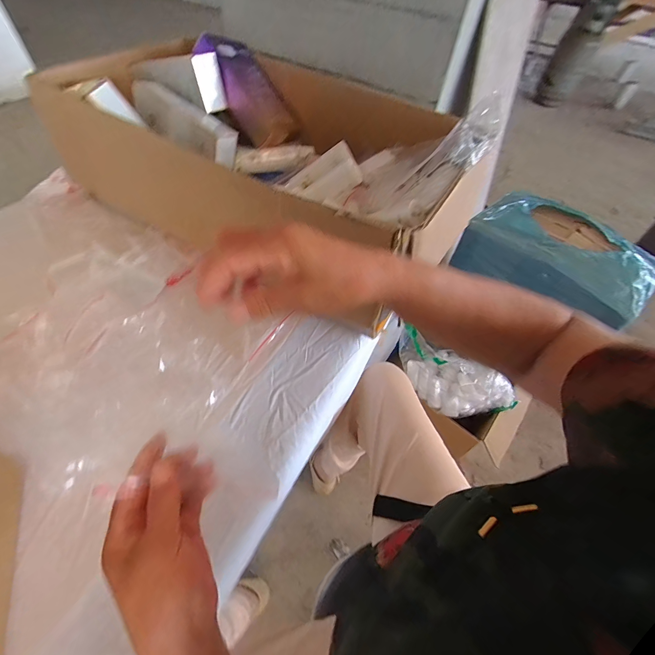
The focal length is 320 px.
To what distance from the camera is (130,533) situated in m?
0.220

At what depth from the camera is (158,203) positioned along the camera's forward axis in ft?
1.826

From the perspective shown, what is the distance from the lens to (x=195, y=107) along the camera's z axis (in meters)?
0.563

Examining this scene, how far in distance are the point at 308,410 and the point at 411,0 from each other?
79.8 cm

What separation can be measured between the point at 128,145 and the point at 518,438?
1315 millimetres

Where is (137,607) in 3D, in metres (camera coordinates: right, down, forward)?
(-0.121, 0.178, 0.202)

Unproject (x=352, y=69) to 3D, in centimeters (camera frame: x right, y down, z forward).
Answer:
(6.3, -64.2, 79.1)

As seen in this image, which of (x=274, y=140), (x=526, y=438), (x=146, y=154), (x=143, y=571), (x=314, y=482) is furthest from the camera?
(x=526, y=438)

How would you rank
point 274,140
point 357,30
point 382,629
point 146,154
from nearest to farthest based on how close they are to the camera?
point 382,629
point 146,154
point 274,140
point 357,30

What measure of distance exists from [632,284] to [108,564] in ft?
3.289

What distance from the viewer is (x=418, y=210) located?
1.357 ft

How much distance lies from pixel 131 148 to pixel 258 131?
0.753 feet

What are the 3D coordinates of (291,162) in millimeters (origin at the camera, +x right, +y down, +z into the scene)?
(-72, -326, 626)

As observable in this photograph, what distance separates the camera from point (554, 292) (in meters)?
0.753

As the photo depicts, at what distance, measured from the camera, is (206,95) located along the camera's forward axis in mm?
561

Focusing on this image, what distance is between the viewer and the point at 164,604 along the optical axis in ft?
0.671

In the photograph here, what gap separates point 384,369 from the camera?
65.4 centimetres

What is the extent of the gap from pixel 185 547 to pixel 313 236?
0.238 m

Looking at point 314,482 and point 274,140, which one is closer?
point 274,140

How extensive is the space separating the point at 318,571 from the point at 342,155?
3.230ft

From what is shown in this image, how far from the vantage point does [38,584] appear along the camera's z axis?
1.048ft

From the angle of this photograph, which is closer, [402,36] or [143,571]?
[143,571]

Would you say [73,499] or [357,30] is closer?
[73,499]
